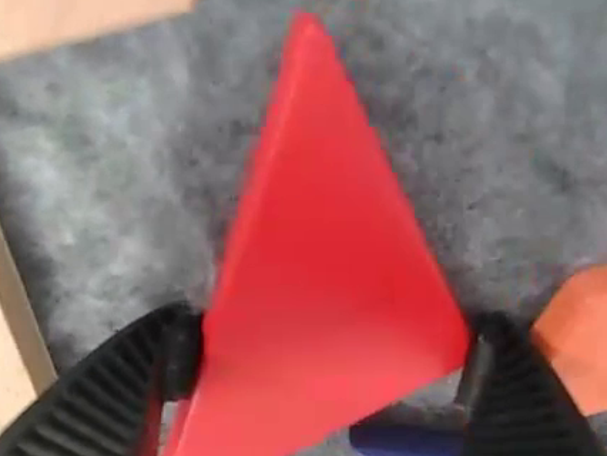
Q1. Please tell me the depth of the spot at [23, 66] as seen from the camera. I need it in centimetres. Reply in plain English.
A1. The spot at [23, 66] appears at a camera distance of 9.2 centimetres.

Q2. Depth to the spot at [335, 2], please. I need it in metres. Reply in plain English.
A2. The estimated depth of the spot at [335, 2] from the camera is 0.089 metres.

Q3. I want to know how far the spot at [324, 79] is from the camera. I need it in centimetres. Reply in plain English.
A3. The estimated depth of the spot at [324, 79] from the camera is 8.7 centimetres.

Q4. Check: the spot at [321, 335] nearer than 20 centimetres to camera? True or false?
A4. True.

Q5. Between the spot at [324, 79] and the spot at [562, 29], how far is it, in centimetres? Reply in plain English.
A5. The 3D distance between the spot at [562, 29] and the spot at [324, 79] comes to 3.4 centimetres.

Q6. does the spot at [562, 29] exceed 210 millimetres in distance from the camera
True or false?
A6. False.

